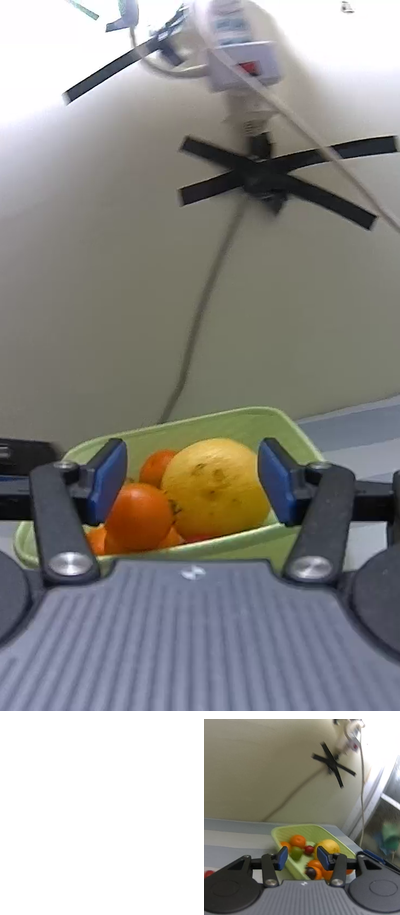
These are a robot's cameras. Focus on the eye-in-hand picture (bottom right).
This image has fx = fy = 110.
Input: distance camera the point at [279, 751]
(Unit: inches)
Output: about 11.0 inches
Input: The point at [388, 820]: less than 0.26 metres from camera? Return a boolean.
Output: false
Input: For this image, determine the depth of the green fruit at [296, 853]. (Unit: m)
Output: about 0.244 metres
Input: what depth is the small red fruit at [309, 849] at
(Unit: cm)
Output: about 27.7 centimetres
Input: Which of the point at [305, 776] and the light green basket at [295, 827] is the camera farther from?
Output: the point at [305, 776]
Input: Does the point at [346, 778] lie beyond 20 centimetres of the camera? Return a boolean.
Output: true
